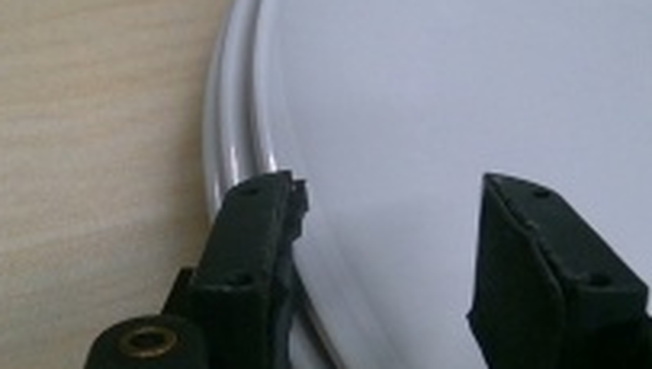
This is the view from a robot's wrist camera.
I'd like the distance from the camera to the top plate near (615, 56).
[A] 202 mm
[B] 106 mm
[A] 202 mm
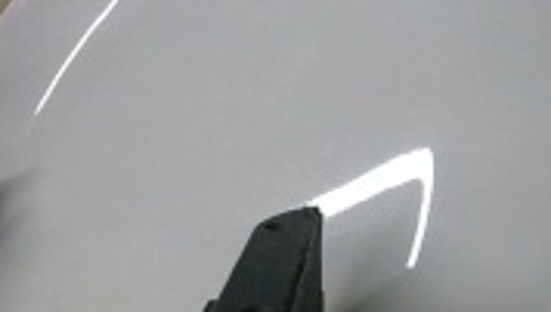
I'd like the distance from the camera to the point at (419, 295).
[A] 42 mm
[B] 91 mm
[B] 91 mm
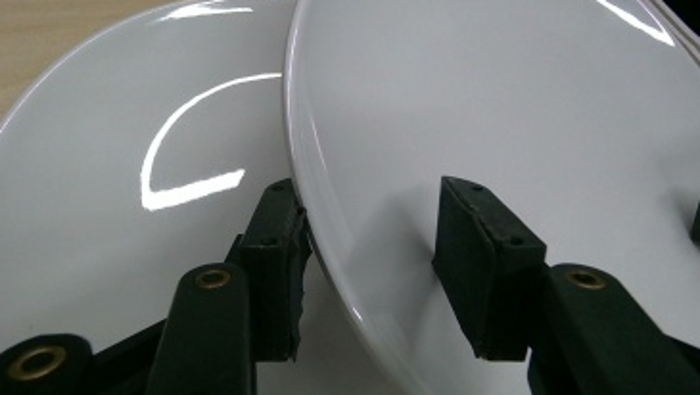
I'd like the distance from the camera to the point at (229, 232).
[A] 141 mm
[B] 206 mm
[A] 141 mm
